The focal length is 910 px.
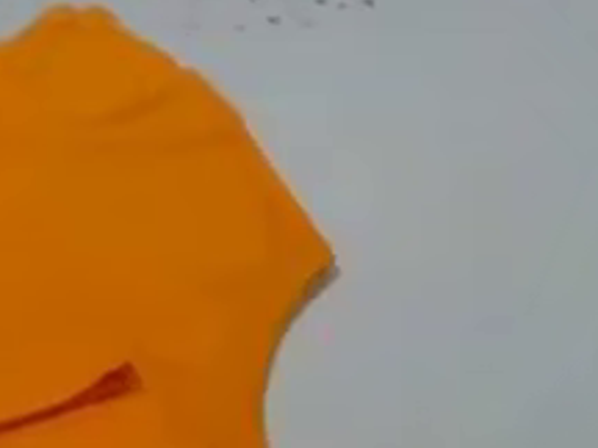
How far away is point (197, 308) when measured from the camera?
13.61 inches

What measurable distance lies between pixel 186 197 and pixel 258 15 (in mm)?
203

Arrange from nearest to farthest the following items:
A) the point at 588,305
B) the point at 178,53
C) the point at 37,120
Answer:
the point at 588,305
the point at 37,120
the point at 178,53

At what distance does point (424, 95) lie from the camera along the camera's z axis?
0.493 m

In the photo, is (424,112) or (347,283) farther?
(424,112)

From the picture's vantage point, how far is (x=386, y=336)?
343 mm

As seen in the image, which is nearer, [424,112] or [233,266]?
[233,266]

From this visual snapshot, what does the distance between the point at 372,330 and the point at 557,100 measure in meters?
0.206

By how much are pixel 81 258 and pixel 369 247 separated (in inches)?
4.71

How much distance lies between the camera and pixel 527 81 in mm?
508

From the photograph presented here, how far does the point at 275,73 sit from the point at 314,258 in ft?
0.551

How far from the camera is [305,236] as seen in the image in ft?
1.261

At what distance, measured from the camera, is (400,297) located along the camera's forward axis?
0.361 m

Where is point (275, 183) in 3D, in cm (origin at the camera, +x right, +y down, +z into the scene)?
(-1.2, -1.7, 41.5)

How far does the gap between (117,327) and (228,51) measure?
0.791 feet

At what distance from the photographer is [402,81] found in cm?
50.6

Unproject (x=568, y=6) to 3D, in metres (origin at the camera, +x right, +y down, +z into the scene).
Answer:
(0.157, -0.127, 0.584)

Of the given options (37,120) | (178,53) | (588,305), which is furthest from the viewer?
(178,53)

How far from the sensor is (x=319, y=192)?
0.418 meters

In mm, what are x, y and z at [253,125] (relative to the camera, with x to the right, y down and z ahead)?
(-25, -48, 464)

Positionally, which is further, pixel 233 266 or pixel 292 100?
pixel 292 100

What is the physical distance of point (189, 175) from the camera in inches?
16.40
